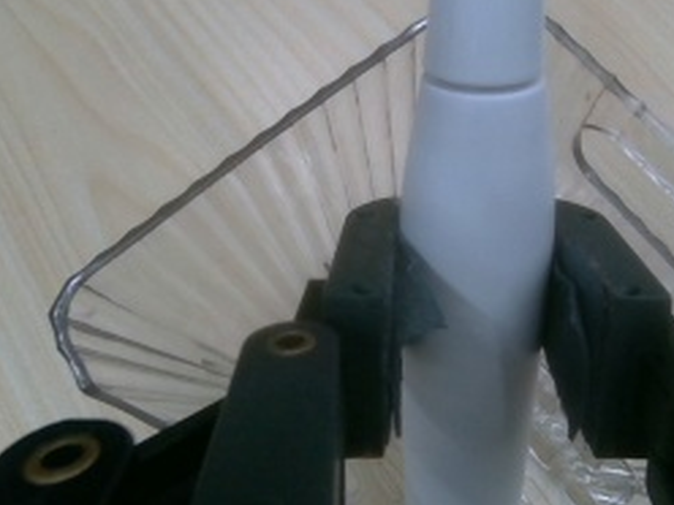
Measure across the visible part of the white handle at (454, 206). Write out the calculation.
Physical size: about 2.2 cm
Endpoints: (400, 206), (553, 206)
Size in pixels = 553 - 400 = 153 px
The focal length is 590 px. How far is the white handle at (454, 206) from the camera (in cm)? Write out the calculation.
Depth = focal length * physical size / size in pixels = 590 * 2.2 / 153 = 8.5 cm
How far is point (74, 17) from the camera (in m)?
0.24
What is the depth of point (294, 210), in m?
0.21
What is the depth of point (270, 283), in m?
0.20
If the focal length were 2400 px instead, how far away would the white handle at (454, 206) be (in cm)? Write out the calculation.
Depth = focal length * physical size / size in pixels = 2400 * 2.2 / 153 = 34.5 cm
